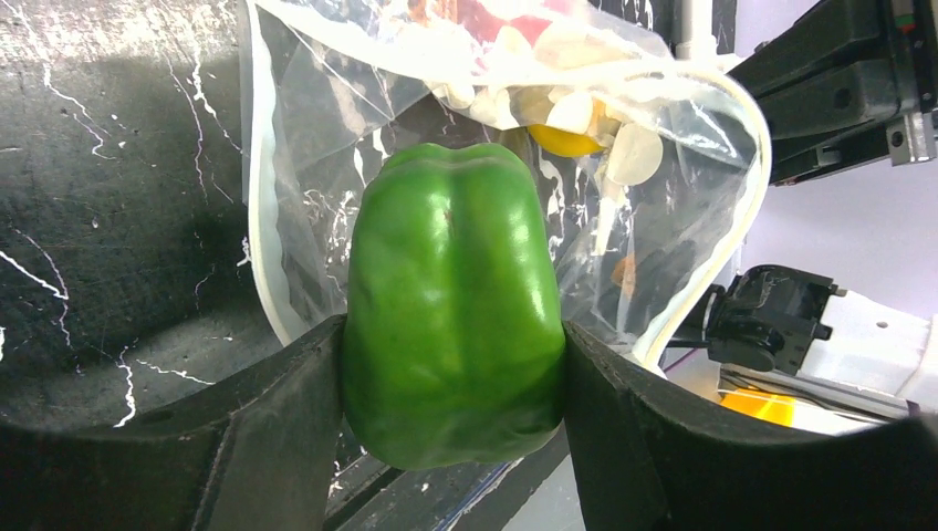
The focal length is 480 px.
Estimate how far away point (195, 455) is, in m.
0.060
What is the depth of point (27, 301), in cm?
15.5
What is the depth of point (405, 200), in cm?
11.7
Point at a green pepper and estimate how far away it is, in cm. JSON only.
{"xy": [454, 329], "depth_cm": 11.8}
